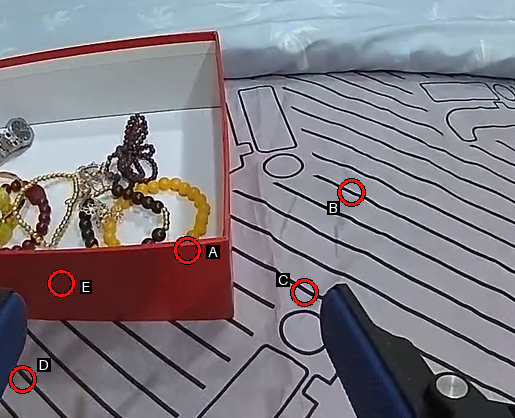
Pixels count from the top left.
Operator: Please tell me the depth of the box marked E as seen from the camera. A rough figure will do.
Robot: About 19 cm
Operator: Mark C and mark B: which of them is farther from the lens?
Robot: Mark B
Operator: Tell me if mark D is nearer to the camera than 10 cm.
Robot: No
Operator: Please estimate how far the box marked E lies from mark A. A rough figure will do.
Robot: About 7 cm
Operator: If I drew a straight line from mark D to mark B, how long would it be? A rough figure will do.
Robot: About 22 cm
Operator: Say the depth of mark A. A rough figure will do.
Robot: About 18 cm
